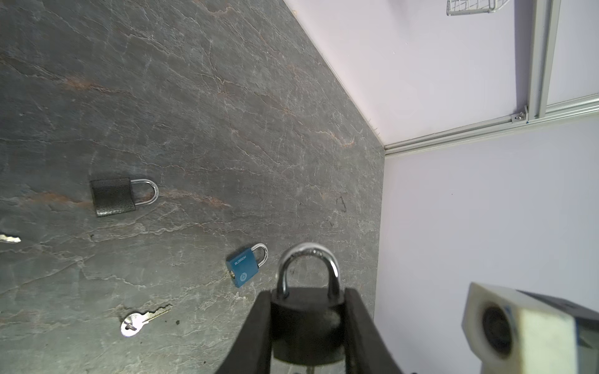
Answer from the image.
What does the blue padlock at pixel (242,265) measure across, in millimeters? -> ~36 mm
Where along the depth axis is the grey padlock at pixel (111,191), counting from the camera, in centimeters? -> ~19.4 cm
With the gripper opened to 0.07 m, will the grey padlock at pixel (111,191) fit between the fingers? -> yes
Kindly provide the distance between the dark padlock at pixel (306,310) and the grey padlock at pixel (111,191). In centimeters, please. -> ~21.7 cm
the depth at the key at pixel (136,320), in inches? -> ~8.1 in
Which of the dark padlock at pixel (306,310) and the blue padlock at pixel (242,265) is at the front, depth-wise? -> the dark padlock
